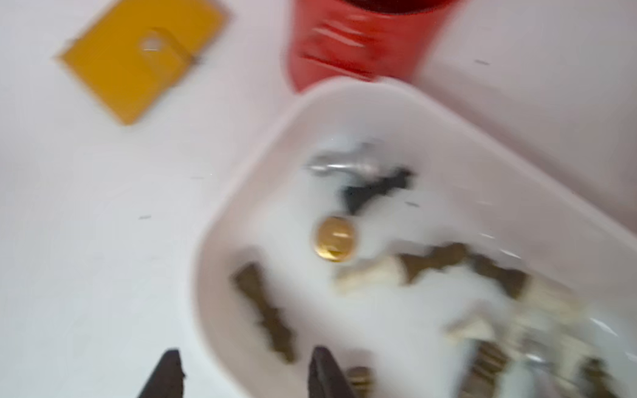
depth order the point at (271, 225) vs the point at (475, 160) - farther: The point at (271, 225).
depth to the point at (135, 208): 26.2 cm.
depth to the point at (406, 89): 22.2 cm.
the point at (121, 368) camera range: 24.5 cm.
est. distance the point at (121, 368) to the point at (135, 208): 9.0 cm.
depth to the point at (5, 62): 27.3 cm.
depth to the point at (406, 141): 25.1 cm.
